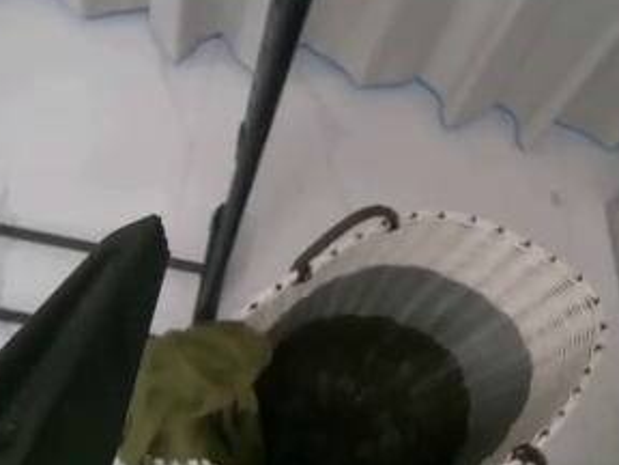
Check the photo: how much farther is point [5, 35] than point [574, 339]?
49.3 centimetres.
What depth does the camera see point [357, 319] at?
107.3 centimetres.
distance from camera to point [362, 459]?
111.2 centimetres.
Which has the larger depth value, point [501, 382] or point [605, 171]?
Point [605, 171].
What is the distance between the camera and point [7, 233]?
118.0 centimetres.
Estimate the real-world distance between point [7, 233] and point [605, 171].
127.3 centimetres.
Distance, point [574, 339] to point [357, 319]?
33.5 centimetres.
